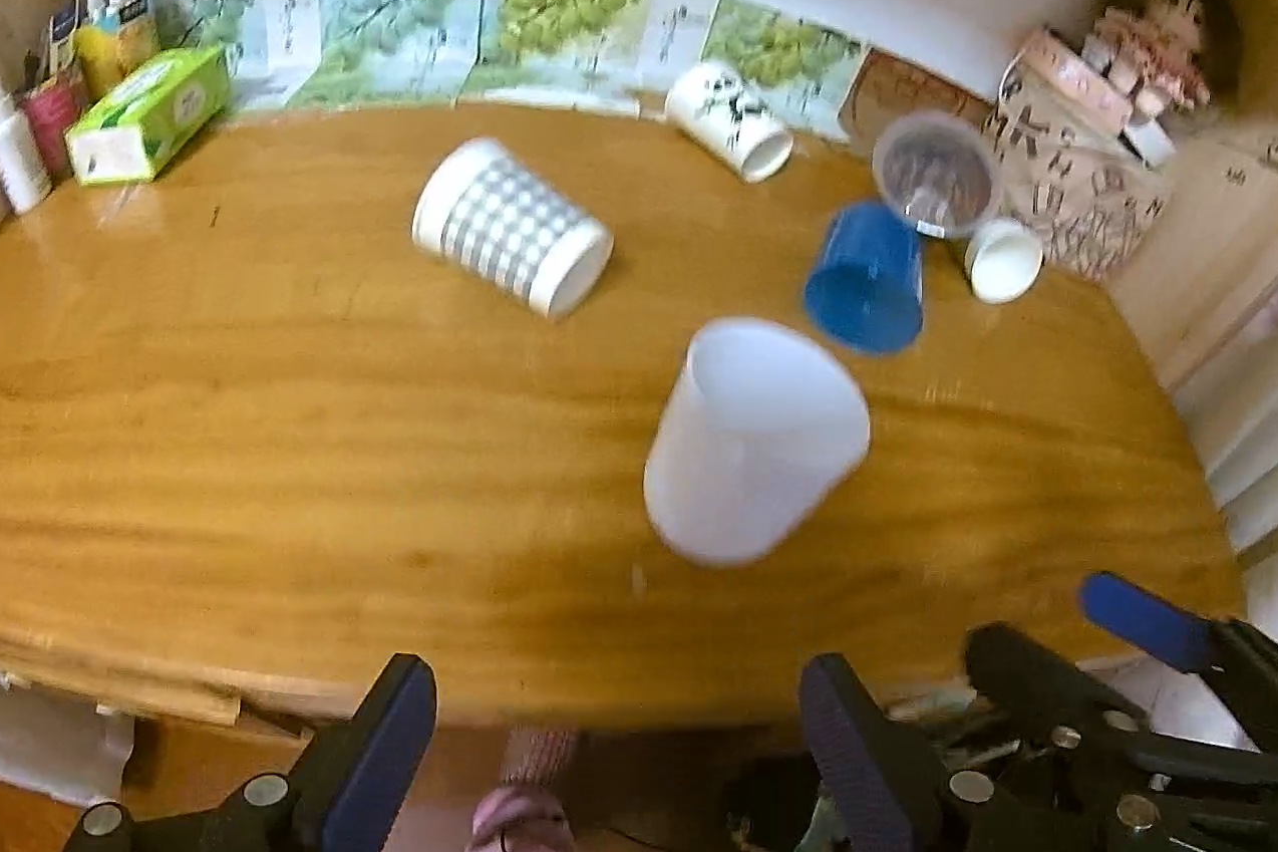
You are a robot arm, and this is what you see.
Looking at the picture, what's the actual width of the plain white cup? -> About 2.5 in, judging by the image.
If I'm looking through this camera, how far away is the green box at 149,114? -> About 11.1 in from the camera.
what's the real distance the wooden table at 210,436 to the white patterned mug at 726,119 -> Straight line: 15.2 in.
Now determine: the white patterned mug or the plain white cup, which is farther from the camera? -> The white patterned mug is farther.
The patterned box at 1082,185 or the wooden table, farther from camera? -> It's the patterned box.
